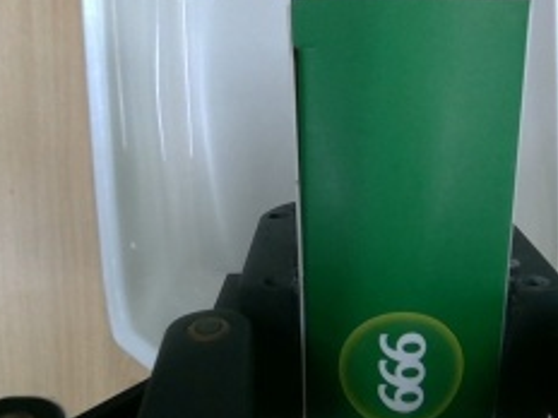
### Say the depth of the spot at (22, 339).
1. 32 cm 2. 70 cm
1.

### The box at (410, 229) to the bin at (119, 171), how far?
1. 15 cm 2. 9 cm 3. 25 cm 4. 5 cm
1.

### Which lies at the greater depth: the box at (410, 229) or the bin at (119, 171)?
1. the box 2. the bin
2.

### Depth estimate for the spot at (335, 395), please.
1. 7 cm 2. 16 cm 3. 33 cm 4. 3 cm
1.

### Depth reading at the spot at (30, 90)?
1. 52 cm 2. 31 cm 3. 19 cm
2.

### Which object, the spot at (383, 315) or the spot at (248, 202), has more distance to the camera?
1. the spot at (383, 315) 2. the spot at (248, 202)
2.

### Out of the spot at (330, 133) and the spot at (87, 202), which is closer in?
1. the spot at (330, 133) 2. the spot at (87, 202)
1.

